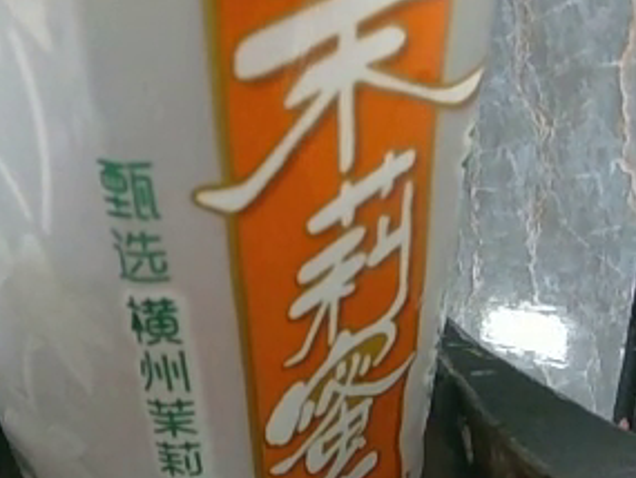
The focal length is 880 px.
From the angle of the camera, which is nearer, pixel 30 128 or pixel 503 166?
pixel 30 128

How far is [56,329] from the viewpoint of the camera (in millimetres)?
68

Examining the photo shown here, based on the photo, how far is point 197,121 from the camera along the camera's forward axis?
2.17 inches

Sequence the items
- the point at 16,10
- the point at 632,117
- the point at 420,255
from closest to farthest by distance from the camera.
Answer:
the point at 16,10
the point at 420,255
the point at 632,117

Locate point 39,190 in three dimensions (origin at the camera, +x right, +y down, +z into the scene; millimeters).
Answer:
(-19, -3, 59)

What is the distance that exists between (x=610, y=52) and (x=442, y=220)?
0.32 metres

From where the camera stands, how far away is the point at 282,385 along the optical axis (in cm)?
7.3

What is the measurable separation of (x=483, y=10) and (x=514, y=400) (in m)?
0.04

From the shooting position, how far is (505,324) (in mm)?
390

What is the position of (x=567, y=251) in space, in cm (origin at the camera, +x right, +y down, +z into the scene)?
(10.4, 0.4, 38.0)

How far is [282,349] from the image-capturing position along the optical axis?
0.07m

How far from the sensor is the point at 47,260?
6.4cm

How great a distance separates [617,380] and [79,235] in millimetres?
353

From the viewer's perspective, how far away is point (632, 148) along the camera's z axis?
0.37m

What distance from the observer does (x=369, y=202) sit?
6.6 cm

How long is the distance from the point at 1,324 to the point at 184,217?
2.2 cm

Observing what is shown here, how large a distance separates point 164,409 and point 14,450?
2.3cm

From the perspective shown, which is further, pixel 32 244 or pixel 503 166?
pixel 503 166

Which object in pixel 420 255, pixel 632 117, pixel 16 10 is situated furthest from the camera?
pixel 632 117

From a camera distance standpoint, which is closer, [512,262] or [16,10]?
[16,10]

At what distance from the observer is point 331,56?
0.183 ft

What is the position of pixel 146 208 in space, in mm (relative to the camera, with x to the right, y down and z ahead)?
(-12, -2, 59)

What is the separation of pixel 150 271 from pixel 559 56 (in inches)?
13.36
